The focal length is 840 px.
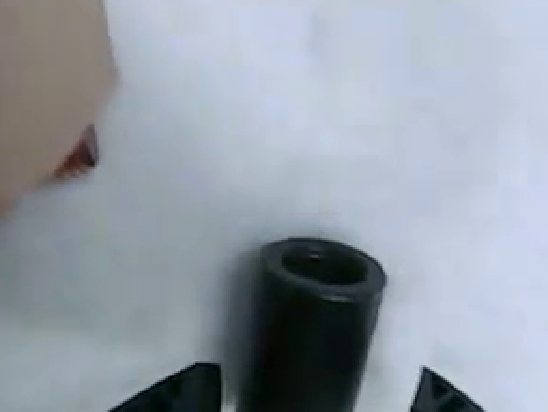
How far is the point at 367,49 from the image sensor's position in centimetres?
12.1

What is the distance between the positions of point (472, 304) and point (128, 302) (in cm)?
5.5

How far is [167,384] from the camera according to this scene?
5.02 inches

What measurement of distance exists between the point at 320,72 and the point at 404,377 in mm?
53

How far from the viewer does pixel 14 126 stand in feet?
0.261

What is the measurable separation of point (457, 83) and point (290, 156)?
26mm

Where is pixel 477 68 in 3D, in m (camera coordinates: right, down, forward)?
(0.029, -0.019, 0.121)

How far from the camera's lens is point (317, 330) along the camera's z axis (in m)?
0.114

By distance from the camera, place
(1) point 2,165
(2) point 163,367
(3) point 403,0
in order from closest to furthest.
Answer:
(1) point 2,165
(3) point 403,0
(2) point 163,367

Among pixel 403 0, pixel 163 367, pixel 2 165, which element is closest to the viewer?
pixel 2 165

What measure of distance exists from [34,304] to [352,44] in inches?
2.55

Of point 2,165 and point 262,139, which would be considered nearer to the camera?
point 2,165

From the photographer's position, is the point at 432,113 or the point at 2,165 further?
the point at 432,113

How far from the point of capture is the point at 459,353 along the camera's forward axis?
137 mm

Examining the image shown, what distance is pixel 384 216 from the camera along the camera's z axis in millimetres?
129

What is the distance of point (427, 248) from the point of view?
131 millimetres

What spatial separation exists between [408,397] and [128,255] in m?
0.053

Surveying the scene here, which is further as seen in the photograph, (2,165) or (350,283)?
(350,283)

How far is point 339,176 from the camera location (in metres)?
0.127

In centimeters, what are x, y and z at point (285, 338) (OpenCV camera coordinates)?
(0.2, 1.8, 11.6)

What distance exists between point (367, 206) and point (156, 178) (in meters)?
0.032

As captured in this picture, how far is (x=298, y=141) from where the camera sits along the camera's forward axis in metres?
0.125

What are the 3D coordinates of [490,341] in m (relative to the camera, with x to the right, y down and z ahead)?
(0.035, 0.022, 0.136)
